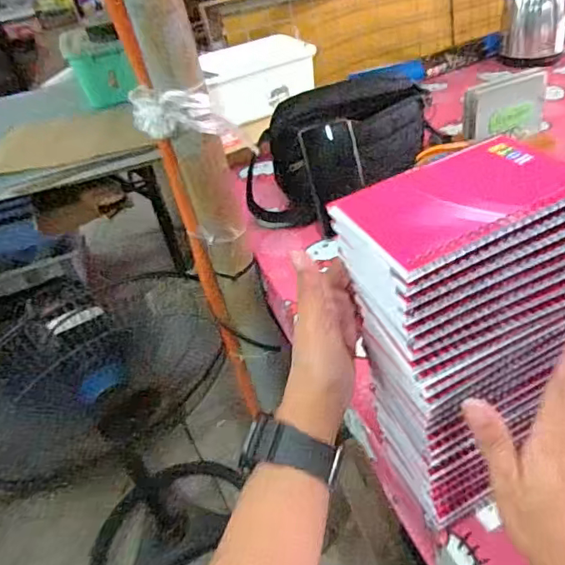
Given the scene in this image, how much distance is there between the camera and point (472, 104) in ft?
2.664

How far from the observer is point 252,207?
2.697 ft

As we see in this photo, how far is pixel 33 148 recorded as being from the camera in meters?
1.814

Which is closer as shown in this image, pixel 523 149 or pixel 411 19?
pixel 523 149

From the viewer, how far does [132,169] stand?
1708 mm

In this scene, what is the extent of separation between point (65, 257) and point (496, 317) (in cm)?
183.2

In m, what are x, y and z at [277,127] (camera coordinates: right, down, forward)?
(-0.003, -0.228, 0.758)

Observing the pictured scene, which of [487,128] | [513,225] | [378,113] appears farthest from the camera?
[487,128]

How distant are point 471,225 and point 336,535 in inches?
44.65

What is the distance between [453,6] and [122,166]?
1.086m

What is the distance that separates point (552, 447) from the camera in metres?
0.292

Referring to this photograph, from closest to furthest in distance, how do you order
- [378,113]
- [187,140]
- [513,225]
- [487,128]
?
[513,225] → [187,140] → [378,113] → [487,128]

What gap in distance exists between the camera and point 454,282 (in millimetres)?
269

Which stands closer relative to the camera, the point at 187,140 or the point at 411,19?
the point at 187,140

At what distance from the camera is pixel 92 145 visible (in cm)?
194.7

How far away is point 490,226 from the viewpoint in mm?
261

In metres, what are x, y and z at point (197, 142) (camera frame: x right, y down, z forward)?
(-0.097, -0.168, 0.629)

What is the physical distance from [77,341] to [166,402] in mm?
335

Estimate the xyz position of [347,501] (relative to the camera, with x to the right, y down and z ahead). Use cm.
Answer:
(15.8, 50.1, 121.9)

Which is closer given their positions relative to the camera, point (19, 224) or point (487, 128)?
point (487, 128)

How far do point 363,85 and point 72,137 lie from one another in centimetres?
143.3

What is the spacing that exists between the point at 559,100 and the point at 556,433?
0.934 metres

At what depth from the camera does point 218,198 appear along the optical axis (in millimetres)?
676
